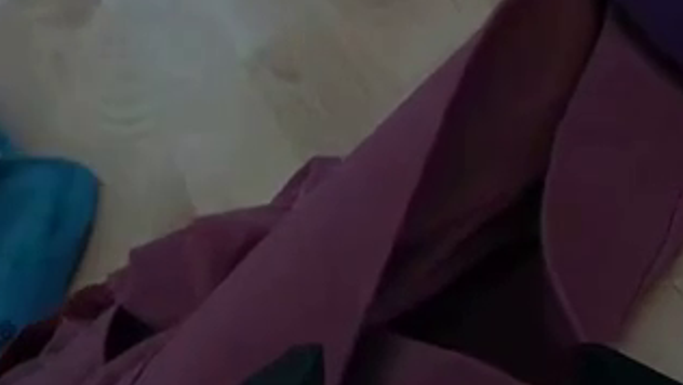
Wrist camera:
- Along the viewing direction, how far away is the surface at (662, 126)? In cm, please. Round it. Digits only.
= 18
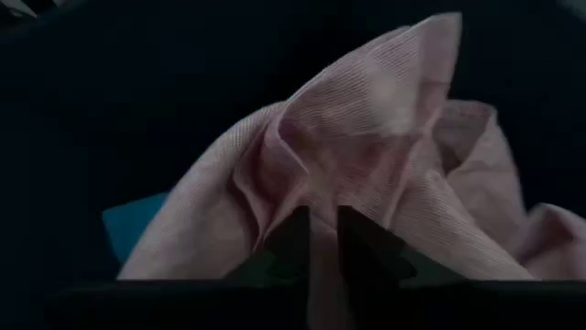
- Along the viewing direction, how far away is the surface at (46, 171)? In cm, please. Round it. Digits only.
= 18
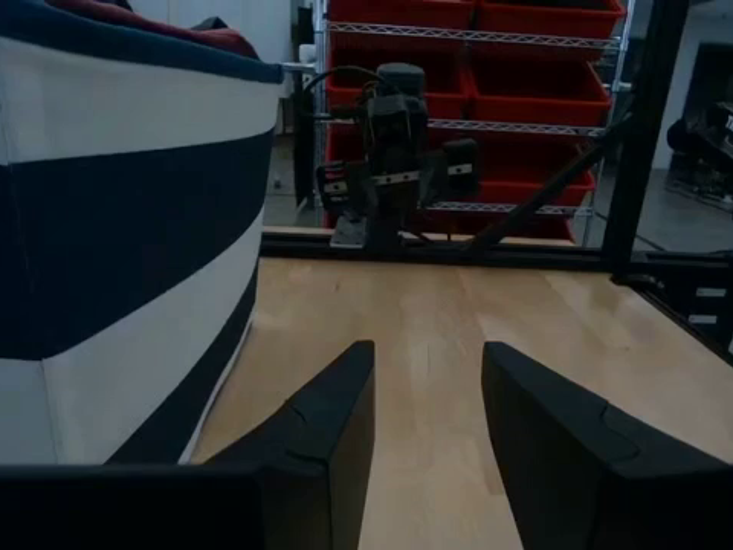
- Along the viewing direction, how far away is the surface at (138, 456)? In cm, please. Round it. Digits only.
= 24
